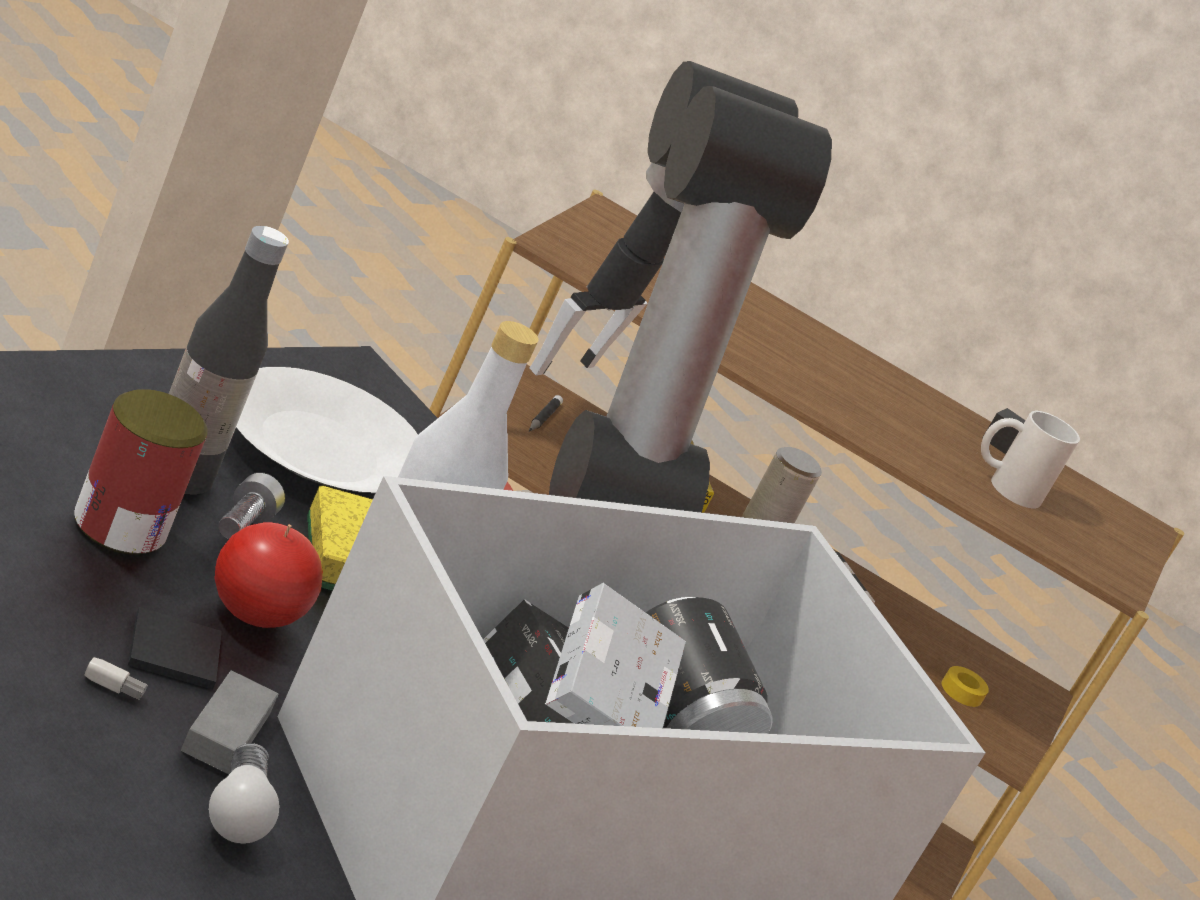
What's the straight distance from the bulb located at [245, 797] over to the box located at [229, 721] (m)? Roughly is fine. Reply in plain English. Just about 0.1 m.
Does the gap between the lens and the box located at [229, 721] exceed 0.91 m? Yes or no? yes
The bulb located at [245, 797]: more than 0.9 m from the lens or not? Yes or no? yes
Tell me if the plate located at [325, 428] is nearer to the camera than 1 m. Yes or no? no
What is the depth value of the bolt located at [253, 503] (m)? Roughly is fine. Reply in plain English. It's roughly 1.8 m from the lens.
